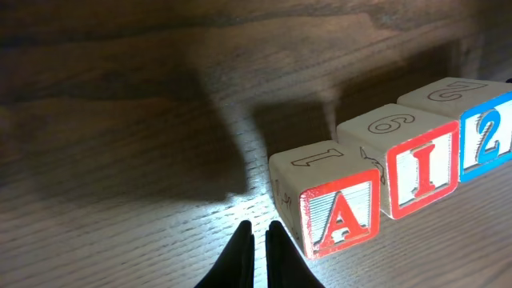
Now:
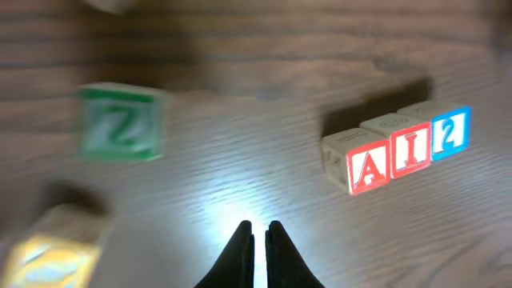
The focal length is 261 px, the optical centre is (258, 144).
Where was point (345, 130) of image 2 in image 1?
[313, 140]
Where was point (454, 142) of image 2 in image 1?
[497, 148]
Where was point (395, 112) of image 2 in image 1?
[395, 102]
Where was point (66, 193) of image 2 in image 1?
out of view
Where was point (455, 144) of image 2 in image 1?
[500, 150]
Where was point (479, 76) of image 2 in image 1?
out of view
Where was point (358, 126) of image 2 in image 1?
[336, 129]
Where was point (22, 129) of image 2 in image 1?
out of view
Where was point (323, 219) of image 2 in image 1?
hidden
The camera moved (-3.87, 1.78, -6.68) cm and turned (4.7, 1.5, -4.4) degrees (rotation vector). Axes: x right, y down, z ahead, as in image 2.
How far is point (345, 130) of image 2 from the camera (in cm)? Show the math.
Same point in image 1: (313, 140)
Lens distortion: small
With the camera's turn undone = (313, 140) rotated by (-4.7, -1.5, 4.4) degrees = (305, 165)
Shift in x = 305 - 345 = -40 px
Pixels from centre = 305 - 258 = 47 px
Depth = (focal length * move right - pixels from centre * move ahead) / shift = (261 * (-3.87) - 47 * (-6.68)) / (-40) = (-1010.07 - (-313.96)) / (-40) = -696.11 / (-40) = 17.4 cm
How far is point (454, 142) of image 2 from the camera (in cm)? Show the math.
Same point in image 1: (497, 148)
Lens distortion: small
With the camera's turn undone = (497, 148) rotated by (-4.7, -1.5, 4.4) degrees = (485, 187)
Shift in y = 187 - 142 = 45 px
Pixels from centre = 187 - 144 = 43 px
Depth = (focal length * move down - pixels from centre * move ahead) / shift = (261 * 1.78 - 43 * (-6.68)) / 45 = (464.58 - (-287.24)) / 45 = 751.82 / 45 = 16.7 cm
